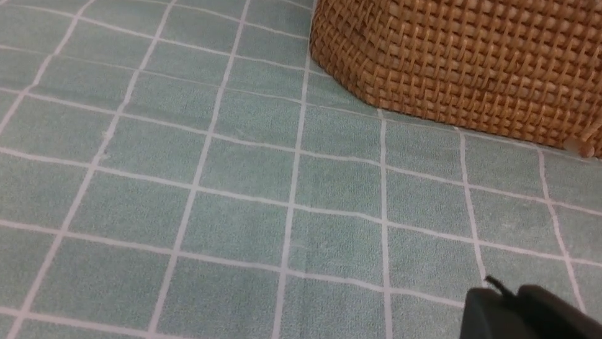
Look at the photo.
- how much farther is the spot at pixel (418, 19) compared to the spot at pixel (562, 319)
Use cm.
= 19.8
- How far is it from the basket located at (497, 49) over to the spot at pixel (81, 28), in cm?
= 23.8
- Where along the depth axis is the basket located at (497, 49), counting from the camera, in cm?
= 30.7
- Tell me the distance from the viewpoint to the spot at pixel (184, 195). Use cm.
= 25.8
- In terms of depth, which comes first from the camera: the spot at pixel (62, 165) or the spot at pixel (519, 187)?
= spot at pixel (62, 165)
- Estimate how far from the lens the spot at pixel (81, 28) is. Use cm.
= 33.4
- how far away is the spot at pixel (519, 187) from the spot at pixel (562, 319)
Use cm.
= 22.6
